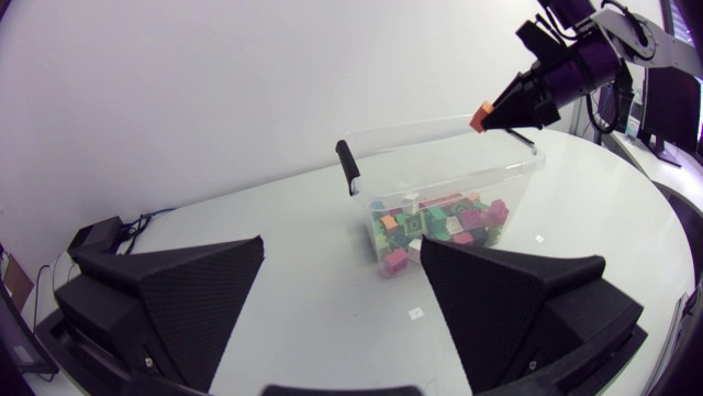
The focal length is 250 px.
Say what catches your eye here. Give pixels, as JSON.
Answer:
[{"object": "clear plastic container", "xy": [441, 154]}]

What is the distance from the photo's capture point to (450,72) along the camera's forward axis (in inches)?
25.93

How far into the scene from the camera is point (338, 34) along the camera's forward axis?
0.531 m

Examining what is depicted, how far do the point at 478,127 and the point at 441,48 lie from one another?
46.3 cm

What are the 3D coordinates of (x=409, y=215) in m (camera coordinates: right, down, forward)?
(0.078, 0.041, 0.275)

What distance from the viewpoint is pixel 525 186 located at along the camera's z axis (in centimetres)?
29.5

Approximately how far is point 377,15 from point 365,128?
1.012ft

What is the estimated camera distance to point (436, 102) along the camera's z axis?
0.697 m

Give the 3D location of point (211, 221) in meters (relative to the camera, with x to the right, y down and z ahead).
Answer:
(-0.311, 0.101, 0.534)

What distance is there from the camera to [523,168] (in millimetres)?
254

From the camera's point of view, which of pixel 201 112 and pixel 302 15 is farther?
pixel 201 112

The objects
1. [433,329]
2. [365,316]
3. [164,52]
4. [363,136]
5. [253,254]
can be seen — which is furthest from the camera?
[164,52]

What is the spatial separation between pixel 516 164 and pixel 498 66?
0.670m

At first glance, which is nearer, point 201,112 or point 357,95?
point 201,112

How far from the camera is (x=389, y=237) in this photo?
296 mm

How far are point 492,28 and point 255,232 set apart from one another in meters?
0.936

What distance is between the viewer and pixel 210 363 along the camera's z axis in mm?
55

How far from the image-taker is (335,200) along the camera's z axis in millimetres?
545
